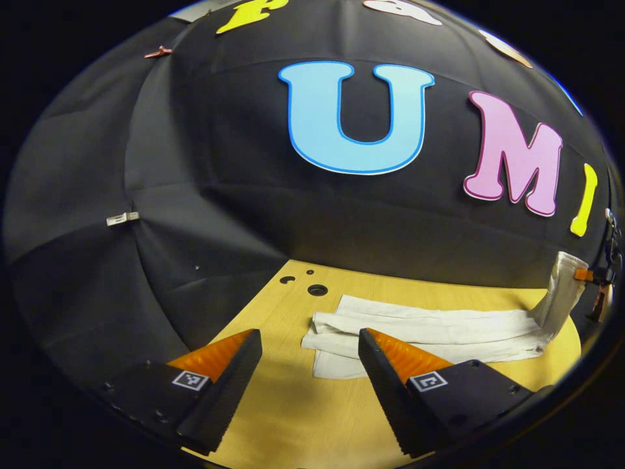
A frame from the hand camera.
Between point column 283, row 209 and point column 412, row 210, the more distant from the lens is point column 283, row 209.
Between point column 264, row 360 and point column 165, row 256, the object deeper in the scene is point column 165, row 256.
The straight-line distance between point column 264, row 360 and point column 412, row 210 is 47.5 centimetres.
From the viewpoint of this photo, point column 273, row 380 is 27.0 centimetres away.
